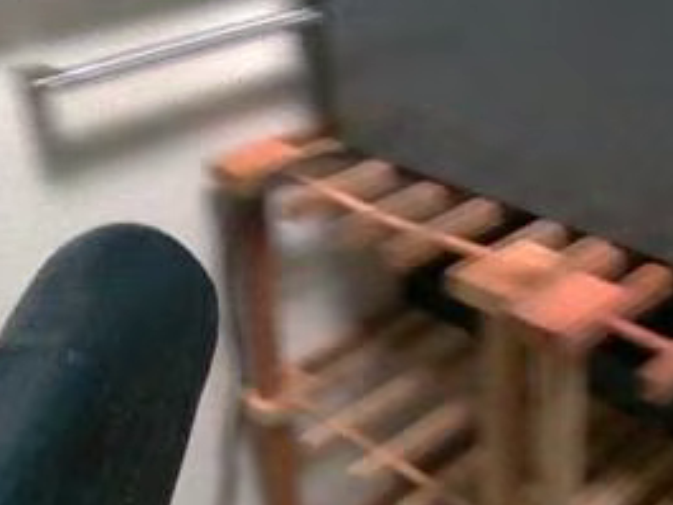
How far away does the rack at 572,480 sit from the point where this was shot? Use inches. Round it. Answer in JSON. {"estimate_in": 21}
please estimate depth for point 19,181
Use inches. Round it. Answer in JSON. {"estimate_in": 22}
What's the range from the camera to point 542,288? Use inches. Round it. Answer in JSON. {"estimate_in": 19}
